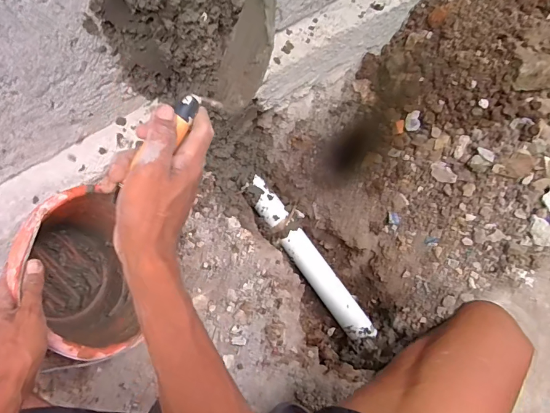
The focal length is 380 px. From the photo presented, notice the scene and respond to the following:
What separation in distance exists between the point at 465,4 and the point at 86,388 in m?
1.030

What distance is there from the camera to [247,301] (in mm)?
739

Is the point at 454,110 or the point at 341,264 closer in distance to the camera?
the point at 454,110

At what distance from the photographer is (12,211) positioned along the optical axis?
604 millimetres

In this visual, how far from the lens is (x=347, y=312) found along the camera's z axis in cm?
82.2

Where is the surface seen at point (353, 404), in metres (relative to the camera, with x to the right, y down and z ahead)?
(0.096, 0.243, 0.469)

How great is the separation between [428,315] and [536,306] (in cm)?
19.3

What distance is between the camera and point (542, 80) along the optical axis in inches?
30.01

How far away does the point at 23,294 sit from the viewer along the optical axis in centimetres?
44.4

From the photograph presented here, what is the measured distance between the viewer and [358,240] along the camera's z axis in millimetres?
818

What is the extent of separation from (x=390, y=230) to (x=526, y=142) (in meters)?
0.316

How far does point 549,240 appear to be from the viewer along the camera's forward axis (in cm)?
75.7

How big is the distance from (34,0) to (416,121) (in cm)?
67.3

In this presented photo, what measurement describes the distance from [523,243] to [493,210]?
0.278ft

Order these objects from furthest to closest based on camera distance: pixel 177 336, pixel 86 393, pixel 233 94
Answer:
pixel 86 393
pixel 233 94
pixel 177 336

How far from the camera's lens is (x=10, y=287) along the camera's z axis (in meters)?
0.445

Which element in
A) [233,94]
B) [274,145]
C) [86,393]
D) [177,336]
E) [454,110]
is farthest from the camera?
[274,145]

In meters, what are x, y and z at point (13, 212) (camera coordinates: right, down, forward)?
(-0.426, 0.011, 0.604)

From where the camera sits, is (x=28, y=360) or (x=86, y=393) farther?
(x=86, y=393)

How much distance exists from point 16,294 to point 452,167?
75.6cm

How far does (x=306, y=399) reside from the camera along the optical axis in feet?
2.286

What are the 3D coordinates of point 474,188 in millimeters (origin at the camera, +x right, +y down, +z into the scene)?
(393, -35, 758)
